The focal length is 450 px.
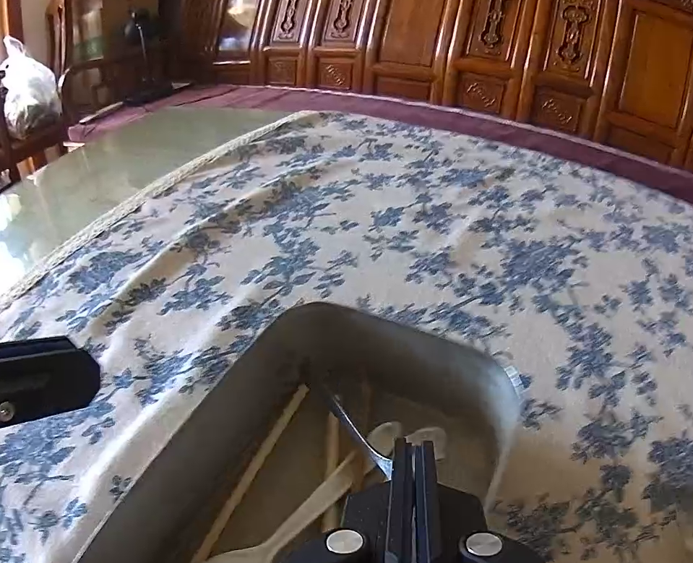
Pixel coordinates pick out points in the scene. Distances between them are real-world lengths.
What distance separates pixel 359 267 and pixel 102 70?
1.658 m

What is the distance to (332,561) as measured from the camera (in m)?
0.068

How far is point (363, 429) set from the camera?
0.719ft

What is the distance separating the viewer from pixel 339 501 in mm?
187

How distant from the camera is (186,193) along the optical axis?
47.9cm

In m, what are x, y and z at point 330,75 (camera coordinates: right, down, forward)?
(-0.072, -0.689, 1.378)

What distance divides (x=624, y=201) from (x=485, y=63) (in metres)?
0.848

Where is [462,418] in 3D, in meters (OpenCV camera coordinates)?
(0.059, 0.070, 0.215)

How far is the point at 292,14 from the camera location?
4.516ft

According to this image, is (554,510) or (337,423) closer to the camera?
(554,510)

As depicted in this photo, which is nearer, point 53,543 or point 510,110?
point 53,543

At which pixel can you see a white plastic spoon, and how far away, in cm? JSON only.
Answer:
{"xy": [298, 528], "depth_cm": 17.0}

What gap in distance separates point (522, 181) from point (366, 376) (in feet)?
1.185

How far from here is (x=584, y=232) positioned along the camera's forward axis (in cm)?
39.6

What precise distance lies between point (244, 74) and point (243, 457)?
5.381 feet

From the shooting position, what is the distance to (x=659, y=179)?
0.827 meters

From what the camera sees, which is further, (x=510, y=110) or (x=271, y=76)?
(x=271, y=76)

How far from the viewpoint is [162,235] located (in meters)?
0.404
